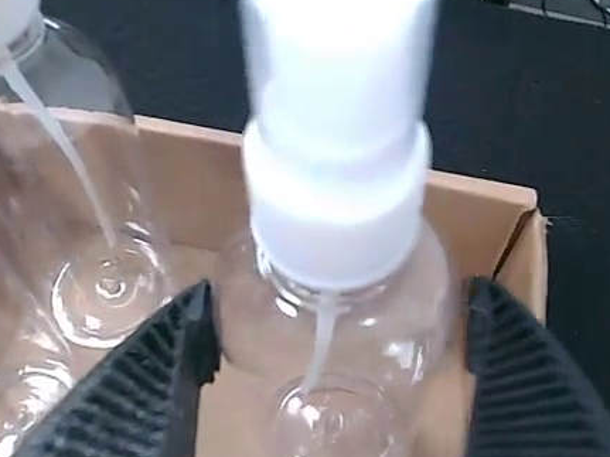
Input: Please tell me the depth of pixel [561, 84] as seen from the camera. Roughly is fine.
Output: 249 mm.
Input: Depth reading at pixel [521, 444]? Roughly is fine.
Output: Roughly 92 mm.
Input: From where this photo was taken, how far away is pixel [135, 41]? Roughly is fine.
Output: 264 mm.
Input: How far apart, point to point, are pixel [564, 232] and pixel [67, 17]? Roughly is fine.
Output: About 216 mm, straight-line.
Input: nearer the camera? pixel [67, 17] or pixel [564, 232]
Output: Should be pixel [564, 232].
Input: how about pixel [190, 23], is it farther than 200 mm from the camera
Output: yes
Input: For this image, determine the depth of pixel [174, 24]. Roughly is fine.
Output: Its depth is about 269 mm.
